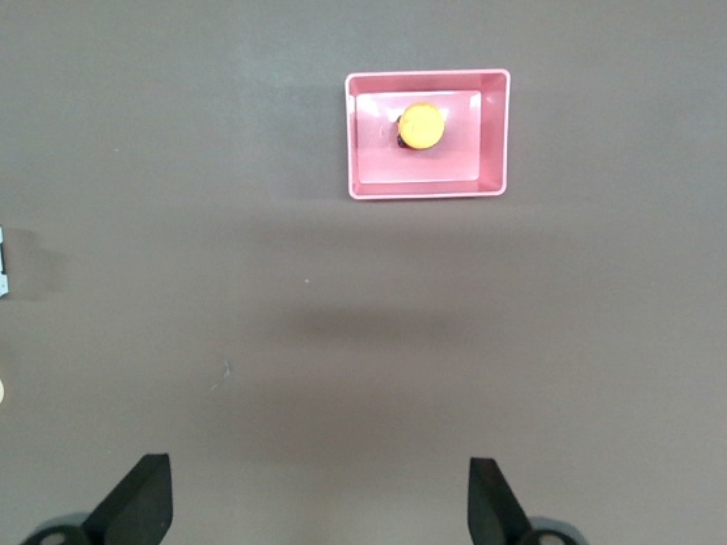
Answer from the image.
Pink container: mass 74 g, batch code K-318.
Question: For point (x=535, y=497) and the pink box at pixel (x=427, y=77), which is farther from the camera?
Answer: Point (x=535, y=497).

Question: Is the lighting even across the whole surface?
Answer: No, there are soft, darker shadowy patches around the middle of the surface.

Question: What distance separates point (x=227, y=511) from the camera? In inches, please.
Answer: 24.6 inches.

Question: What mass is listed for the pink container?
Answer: 74 g

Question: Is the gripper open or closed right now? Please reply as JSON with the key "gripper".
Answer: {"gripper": "open"}

Question: The yellow button at pixel (x=421, y=126) is how far from the camera? In inches, please.
Answer: 17.4 inches.

Question: distance between the yellow button at pixel (x=421, y=126) and the pink box at pixel (x=427, y=77)? In inches, please.
Answer: 2.3 inches.

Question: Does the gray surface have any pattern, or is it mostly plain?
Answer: It is mostly plain, with a few tiny specks and a faint pale mark.

